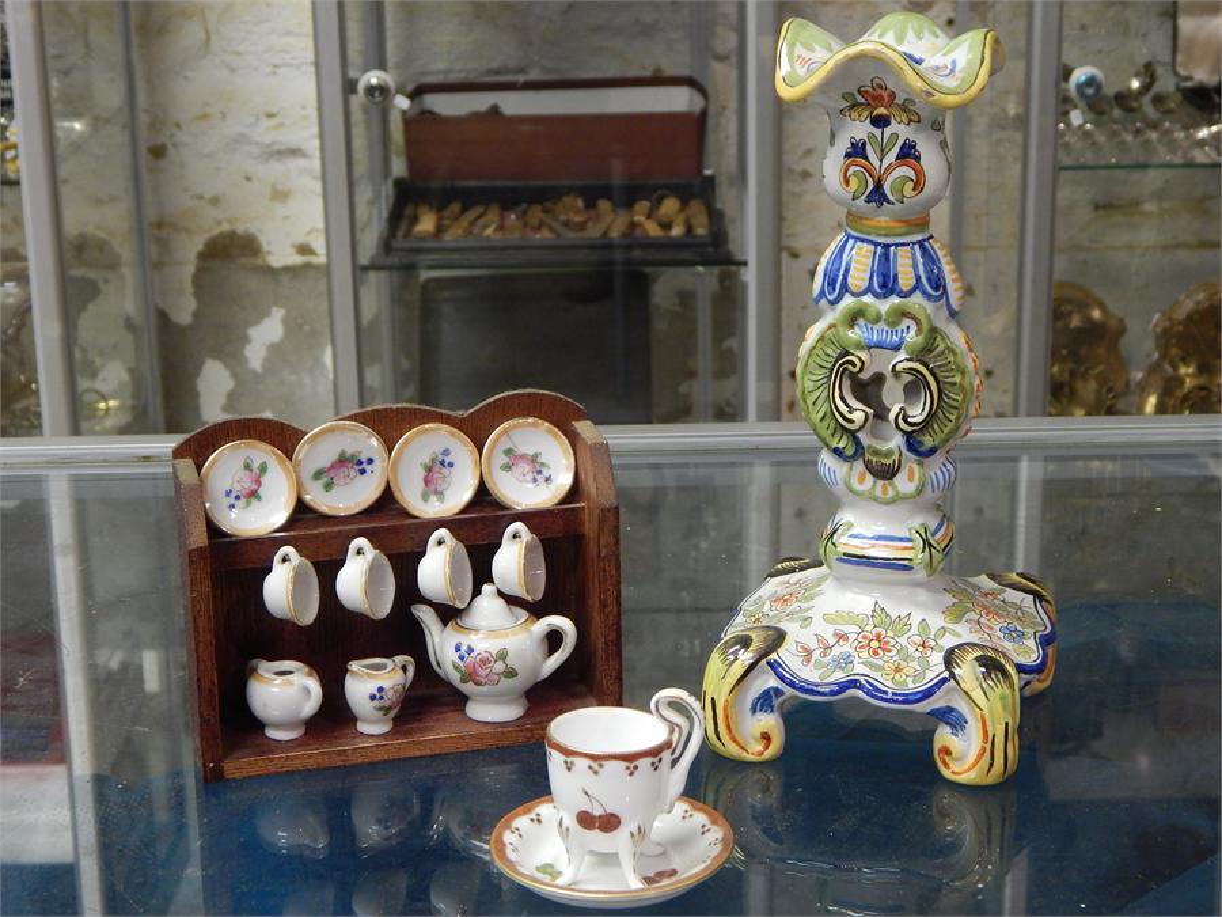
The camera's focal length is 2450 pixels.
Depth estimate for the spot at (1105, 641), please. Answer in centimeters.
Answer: Around 73.0 centimeters
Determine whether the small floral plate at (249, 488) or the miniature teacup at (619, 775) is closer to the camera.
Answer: The miniature teacup
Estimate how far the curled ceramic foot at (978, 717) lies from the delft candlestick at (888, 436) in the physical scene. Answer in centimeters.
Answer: Around 7.9 centimeters
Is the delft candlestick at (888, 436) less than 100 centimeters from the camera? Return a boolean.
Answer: True
